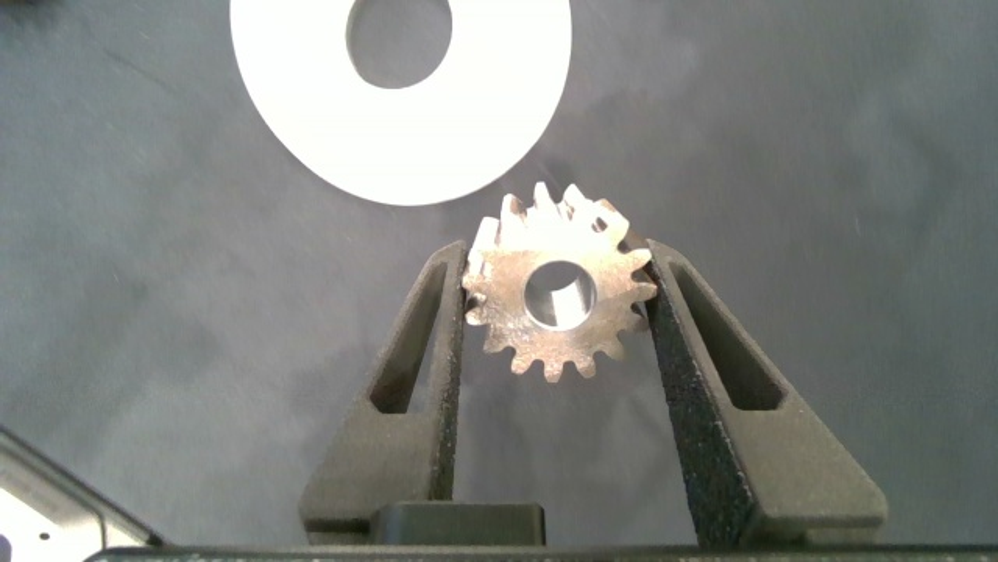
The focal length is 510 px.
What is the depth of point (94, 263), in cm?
24.4
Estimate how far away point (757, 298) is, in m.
0.231
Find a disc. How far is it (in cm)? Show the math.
Pixel: (398, 94)
Endpoints: (254, 103), (557, 103)
Span in the image = 557 - 254 = 303 px
True span ≈ 13.1 cm
Depth = focal length · true span / span in the image = 510 · 13.1 / 303 = 22.0 cm
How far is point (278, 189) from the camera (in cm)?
23.2
